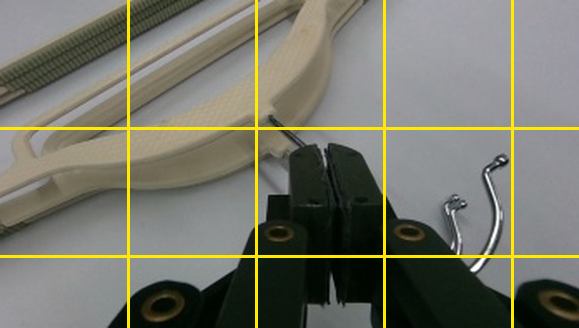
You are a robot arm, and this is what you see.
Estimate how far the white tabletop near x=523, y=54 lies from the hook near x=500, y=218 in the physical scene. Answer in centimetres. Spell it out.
Ten centimetres
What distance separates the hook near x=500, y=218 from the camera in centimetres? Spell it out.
Fourteen centimetres
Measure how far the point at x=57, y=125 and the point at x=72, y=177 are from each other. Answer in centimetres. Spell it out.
Four centimetres
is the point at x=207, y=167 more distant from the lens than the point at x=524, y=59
Nope
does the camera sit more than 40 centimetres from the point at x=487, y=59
Nope
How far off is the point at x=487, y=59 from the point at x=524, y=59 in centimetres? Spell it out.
Two centimetres
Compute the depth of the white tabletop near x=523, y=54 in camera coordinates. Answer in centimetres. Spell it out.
Eighteen centimetres
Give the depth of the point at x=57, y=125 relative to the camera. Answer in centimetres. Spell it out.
Eighteen centimetres
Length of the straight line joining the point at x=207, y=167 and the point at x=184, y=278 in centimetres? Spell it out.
Four centimetres
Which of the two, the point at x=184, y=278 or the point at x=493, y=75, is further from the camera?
The point at x=493, y=75
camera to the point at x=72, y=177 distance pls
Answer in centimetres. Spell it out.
Fifteen centimetres
